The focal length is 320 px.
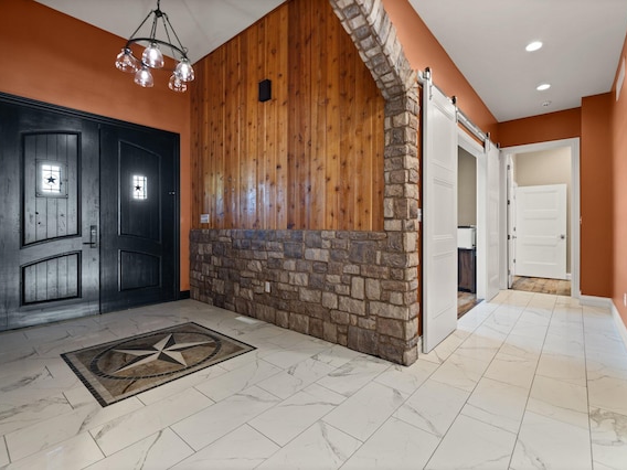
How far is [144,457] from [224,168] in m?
3.31

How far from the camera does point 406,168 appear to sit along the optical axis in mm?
2460

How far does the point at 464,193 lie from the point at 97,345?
5.89 meters

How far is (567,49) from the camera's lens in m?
3.40

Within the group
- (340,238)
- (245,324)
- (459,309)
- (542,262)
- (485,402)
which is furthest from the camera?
(542,262)

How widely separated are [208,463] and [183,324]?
2255 mm

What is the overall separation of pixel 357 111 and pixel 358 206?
823 mm

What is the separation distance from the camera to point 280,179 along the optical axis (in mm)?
3418

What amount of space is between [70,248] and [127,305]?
0.96 m

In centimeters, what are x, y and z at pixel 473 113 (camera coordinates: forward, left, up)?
(425, -217, 166)

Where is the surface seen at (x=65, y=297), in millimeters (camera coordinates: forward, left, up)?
(3728, 2839, -715)

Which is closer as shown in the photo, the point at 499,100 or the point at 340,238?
the point at 340,238

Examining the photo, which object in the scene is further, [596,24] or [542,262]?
[542,262]

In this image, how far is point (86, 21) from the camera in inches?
151

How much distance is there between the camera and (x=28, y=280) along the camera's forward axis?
349 centimetres

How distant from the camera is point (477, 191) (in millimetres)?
4599

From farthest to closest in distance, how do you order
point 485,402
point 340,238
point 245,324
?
1. point 245,324
2. point 340,238
3. point 485,402

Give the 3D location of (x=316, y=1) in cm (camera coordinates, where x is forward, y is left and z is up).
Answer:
(300, -3, 221)

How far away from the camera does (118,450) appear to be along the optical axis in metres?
1.57

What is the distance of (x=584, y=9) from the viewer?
2786mm

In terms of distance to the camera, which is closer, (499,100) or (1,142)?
(1,142)

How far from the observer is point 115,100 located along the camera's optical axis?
409 cm

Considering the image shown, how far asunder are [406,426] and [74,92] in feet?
15.5
